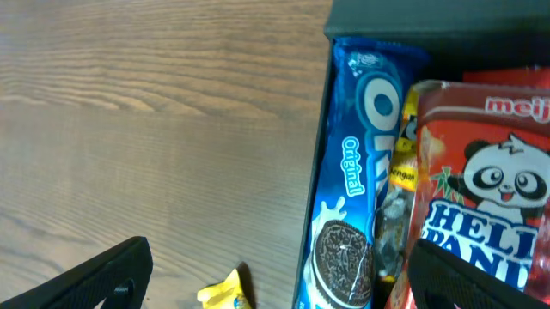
**Question:** are the fingers sitting to the left of the yellow packet near 222,295?
(1) No
(2) Yes
**Answer:** 1

**Question:** Where the yellow packet near 222,295 is the reference, is the blue Oreo pack near 379,65 right or left of it in the photo?
(1) right
(2) left
**Answer:** 1

**Question:** Relative to where the yellow packet near 222,295 is, is the blue Oreo pack near 379,65 farther from the lens or closer to it?
(1) closer
(2) farther
**Answer:** 1

**Question:** What vertical direction in the picture is the yellow packet near 222,295 from the blue Oreo pack near 379,65, up or down?
(1) down
(2) up
**Answer:** 1

